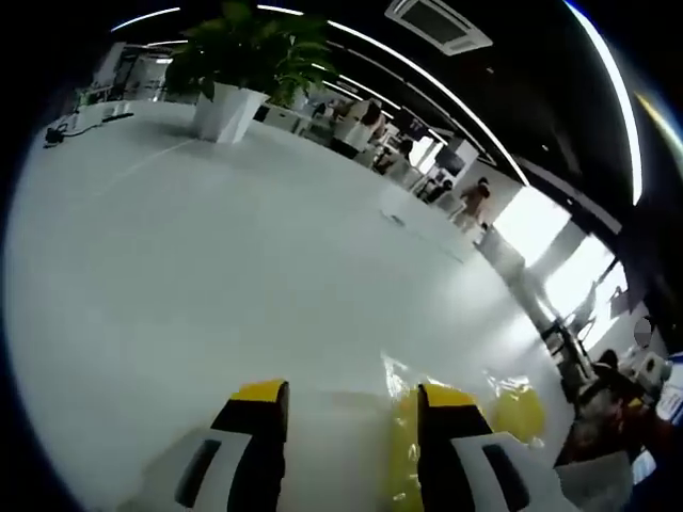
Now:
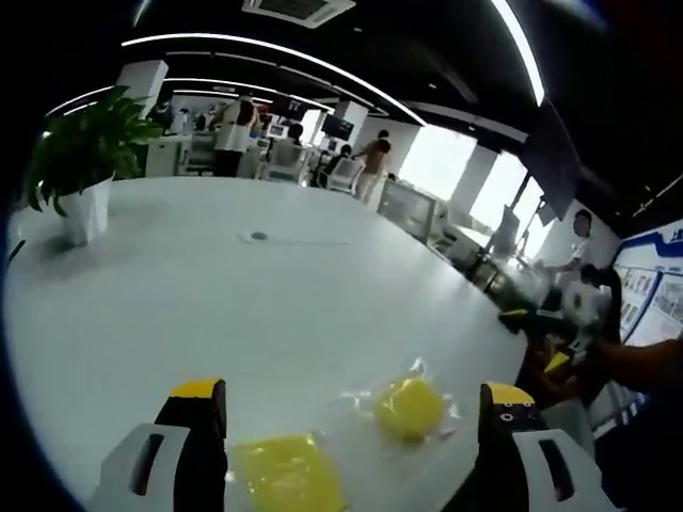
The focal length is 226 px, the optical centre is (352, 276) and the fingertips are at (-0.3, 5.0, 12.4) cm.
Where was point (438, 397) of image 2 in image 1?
[542, 411]
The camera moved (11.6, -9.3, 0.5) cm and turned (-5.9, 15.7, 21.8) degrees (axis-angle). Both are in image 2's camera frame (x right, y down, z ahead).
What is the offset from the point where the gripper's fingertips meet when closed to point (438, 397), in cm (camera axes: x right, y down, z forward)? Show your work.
Match in image 1: (542, 411)
Lens distortion: large, but it has little effect on this depth
Without the rotation = (542, 411) rotated by (5.9, -15.7, -21.8) degrees = (474, 309)
Parallax in y = 309 - 397 = -88 px
Pixels from centre = 309 - 276 = 33 px
Depth = (focal length * move down - pixels from centre * move ahead) / parallax = (226 * (-9.3) - 33 * 0.5) / (-88) = (-2101.8 - 16.5) / (-88) = -2118.3 / (-88) = 24.1 cm
Right of the camera ~ 10.7 cm
Down from the camera ~ 15.2 cm
Offset = (right, down, depth) - fingertips = (10.7, 15.2, 24.1) - (-0.3, 5.0, 12.4) = (11.0, 10.2, 11.7) cm
If I closed now, would that point be between the fingertips? no
